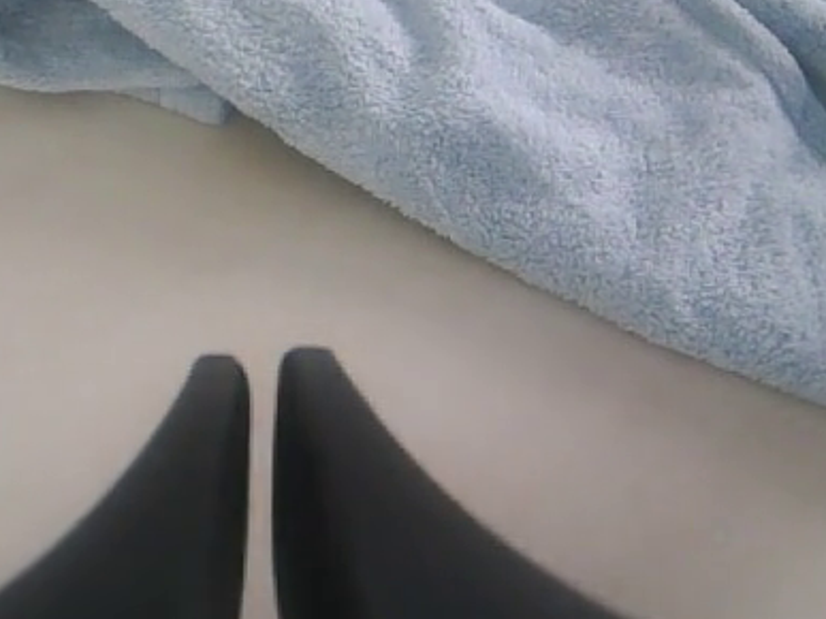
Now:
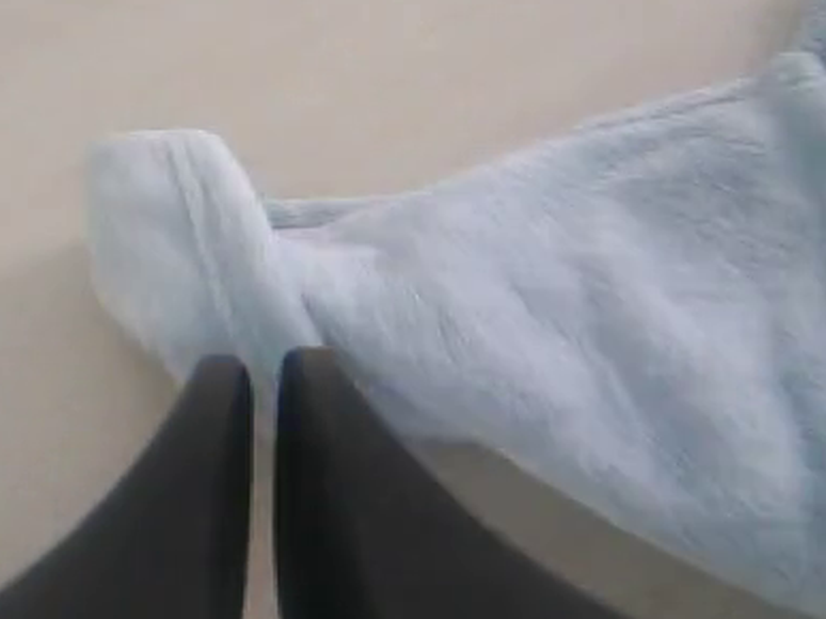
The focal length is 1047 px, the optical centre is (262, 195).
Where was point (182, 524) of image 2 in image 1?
on the gripper
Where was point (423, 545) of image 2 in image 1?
on the gripper
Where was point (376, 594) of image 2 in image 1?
on the gripper
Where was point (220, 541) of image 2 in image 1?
on the gripper
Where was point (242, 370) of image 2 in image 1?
on the gripper
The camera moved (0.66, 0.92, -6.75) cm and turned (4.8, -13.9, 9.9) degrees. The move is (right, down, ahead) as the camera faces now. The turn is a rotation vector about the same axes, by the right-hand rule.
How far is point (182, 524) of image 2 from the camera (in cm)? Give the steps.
Same point in image 1: it moves with the camera, so can't triangulate
Depth by eye ≈ 7.8 cm
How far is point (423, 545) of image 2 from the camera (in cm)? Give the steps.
Same point in image 1: it moves with the camera, so can't triangulate
Depth by eye ≈ 7.6 cm
